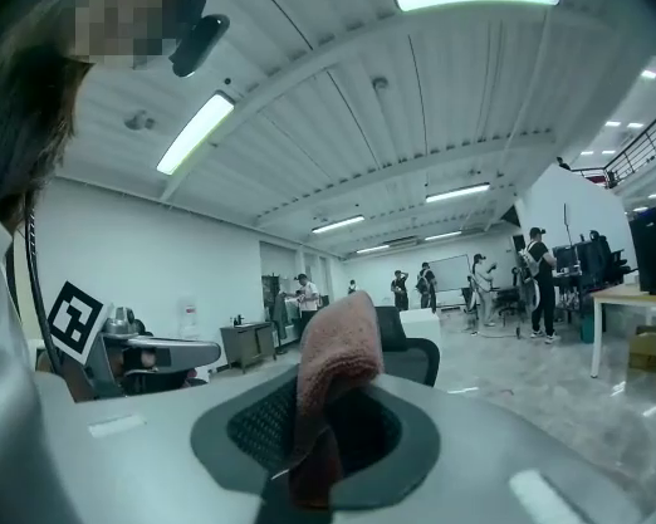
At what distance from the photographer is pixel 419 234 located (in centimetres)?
493.0

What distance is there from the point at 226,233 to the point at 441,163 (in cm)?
396.4

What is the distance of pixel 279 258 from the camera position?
498.7 centimetres

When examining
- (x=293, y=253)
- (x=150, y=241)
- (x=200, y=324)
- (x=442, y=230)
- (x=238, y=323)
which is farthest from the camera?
(x=293, y=253)

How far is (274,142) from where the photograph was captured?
2061 mm

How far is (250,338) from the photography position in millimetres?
2972

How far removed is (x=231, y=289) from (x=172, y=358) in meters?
3.676

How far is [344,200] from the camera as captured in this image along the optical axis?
148.21 inches

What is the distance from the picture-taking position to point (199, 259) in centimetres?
292.3

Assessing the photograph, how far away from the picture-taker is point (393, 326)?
2.128ft

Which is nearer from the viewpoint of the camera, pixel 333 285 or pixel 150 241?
pixel 150 241

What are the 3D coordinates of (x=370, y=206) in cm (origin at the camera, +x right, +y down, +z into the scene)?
(94.2, -124.4, 413.3)

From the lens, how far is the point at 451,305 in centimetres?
474.2

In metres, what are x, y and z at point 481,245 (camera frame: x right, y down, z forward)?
(3.883, -0.446, 4.054)

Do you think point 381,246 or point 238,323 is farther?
point 381,246

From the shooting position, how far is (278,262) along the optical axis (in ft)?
16.156

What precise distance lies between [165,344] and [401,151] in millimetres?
3071

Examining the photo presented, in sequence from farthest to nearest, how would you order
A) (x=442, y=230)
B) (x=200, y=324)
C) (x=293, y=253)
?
1. (x=293, y=253)
2. (x=442, y=230)
3. (x=200, y=324)

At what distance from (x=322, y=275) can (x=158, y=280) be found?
3.920m

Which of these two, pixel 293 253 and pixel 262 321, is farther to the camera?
pixel 293 253

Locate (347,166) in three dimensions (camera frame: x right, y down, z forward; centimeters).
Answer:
(29.6, -144.0, 269.7)

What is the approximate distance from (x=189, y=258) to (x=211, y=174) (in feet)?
4.706

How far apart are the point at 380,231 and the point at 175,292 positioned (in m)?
4.880
